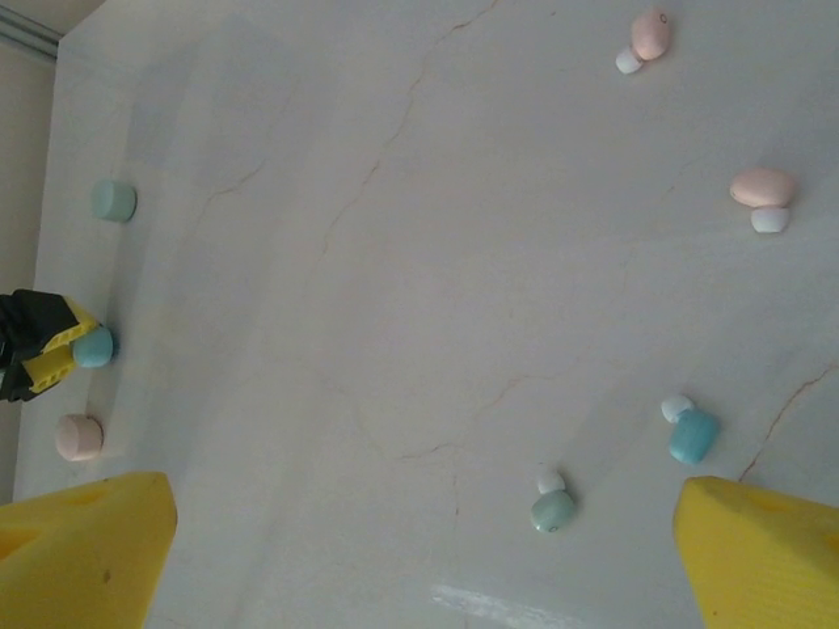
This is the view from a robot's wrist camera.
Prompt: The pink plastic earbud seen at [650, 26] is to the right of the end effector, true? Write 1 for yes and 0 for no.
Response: 1

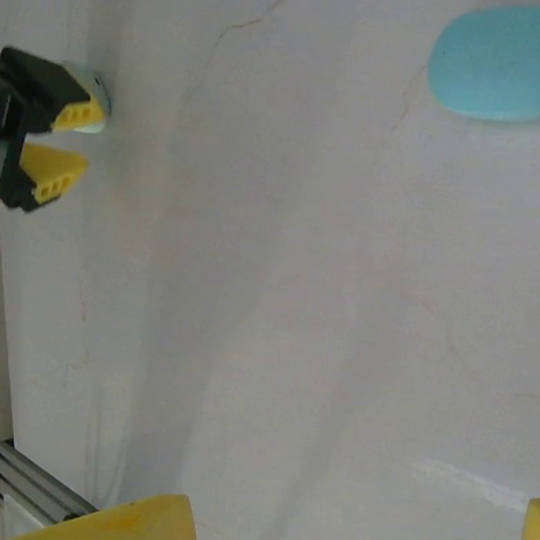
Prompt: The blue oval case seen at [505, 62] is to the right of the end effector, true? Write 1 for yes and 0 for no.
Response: 1

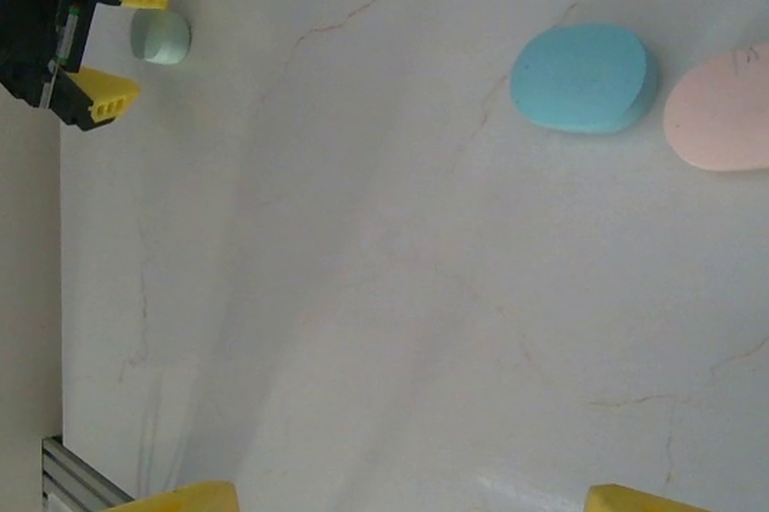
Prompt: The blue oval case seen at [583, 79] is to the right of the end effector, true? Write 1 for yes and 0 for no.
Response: 1

